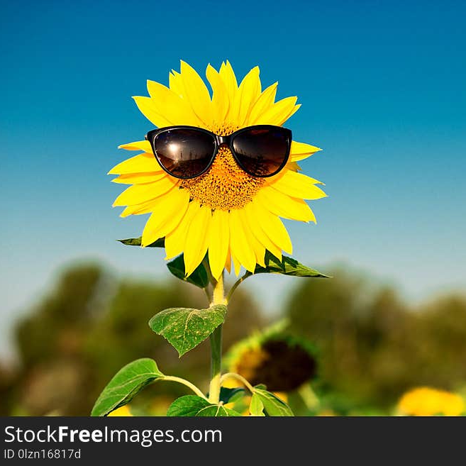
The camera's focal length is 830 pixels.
Input: What is the distance between the camera and the sunglasses lens at <184, 151>?
1: 819 mm 2: 1601 mm 3: 3128 mm
Output: 1: 819 mm
Input: i need the depth for the sunglasses frame at <219, 143>
1: 7669 mm 2: 3687 mm 3: 852 mm 4: 1772 mm
Output: 3: 852 mm
Input: does the black sunglasses at <206, 146> sit further than 500 mm away from the lens
1: Yes 2: No
Output: 1: Yes
Input: What's the camera's distance to the sunflower at <224, 186>?
1: 188 mm 2: 1815 mm 3: 400 mm 4: 852 mm
Output: 4: 852 mm
Input: Work out how far the sunflower at <224, 186> is from the sunglasses frame at <219, 143>.
1: 45 mm 2: 88 mm
Output: 1: 45 mm
